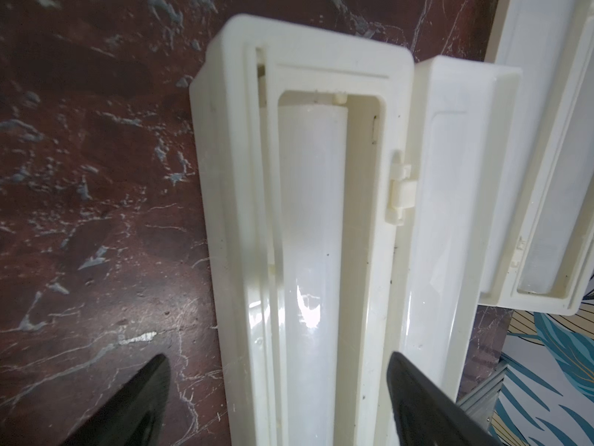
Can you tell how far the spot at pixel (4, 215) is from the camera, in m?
~0.105 meters
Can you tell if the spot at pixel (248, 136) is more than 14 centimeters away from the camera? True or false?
false
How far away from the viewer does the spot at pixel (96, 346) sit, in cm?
~13.9 centimeters
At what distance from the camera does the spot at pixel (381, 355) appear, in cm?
~16.1 centimeters
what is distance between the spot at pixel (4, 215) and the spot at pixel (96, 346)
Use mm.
~81 millimeters
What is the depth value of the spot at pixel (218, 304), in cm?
~16.7 centimeters
